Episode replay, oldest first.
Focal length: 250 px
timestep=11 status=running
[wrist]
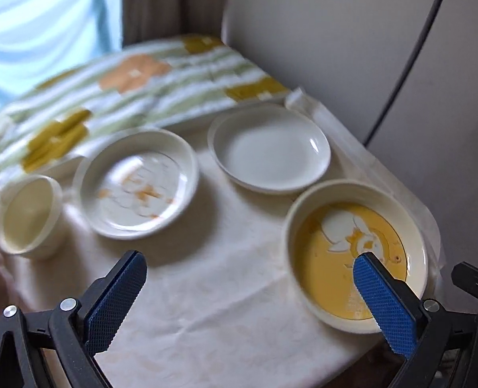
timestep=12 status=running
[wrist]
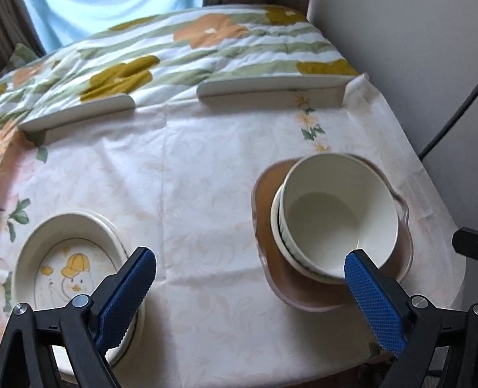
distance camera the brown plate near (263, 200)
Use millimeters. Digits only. 211
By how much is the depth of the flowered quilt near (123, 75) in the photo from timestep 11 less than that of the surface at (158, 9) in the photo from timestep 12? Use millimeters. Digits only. 254
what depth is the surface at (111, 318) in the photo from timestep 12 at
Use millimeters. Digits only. 66
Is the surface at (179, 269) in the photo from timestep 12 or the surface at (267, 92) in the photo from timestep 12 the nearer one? surface at (179, 269) in the photo from timestep 12
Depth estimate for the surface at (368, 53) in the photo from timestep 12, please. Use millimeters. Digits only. 722
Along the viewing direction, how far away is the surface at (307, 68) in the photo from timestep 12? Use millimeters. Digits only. 685
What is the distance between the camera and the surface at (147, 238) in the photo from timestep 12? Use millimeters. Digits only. 253
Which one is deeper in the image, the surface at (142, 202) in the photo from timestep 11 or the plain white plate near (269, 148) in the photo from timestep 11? plain white plate near (269, 148) in the photo from timestep 11
